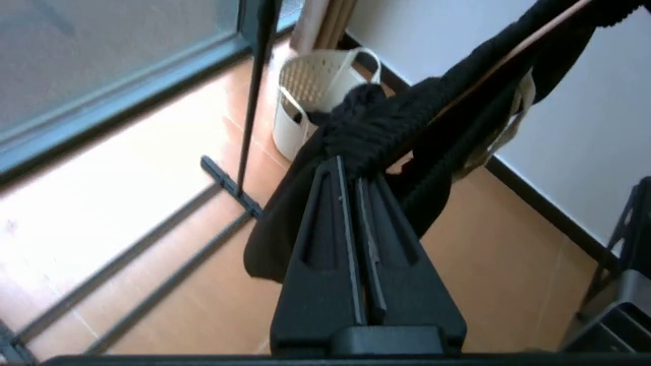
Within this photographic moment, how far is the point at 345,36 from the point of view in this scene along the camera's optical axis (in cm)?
172.2

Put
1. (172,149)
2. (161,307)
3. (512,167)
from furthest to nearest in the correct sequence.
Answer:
(512,167), (172,149), (161,307)

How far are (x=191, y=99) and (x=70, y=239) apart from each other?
2.324ft

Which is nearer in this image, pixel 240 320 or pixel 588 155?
pixel 240 320

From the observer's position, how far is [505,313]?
4.403 feet

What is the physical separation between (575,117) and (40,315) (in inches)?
76.77

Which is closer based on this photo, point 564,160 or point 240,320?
point 240,320

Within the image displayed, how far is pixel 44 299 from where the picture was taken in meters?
0.959

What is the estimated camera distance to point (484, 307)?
1331 mm

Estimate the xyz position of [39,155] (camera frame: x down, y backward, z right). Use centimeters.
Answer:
(-10.3, -110.8, -96.4)

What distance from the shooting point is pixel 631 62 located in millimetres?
1109

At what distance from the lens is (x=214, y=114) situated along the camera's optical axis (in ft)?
4.668

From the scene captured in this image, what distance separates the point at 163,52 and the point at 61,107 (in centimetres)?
41.6

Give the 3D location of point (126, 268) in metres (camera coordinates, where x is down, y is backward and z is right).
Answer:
(0.269, -1.056, -0.633)

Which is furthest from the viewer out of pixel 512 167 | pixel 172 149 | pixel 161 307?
pixel 512 167

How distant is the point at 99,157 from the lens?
1205mm

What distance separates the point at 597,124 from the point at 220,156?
148.1 cm

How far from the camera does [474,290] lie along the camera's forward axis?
1.360m

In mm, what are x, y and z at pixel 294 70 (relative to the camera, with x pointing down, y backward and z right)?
(-454, -1309, -116)

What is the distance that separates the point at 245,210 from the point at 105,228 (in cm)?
46.3

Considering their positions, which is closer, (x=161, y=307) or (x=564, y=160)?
(x=161, y=307)

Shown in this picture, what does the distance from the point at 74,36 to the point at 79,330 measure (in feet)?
2.894

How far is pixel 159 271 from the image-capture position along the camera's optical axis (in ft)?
3.529
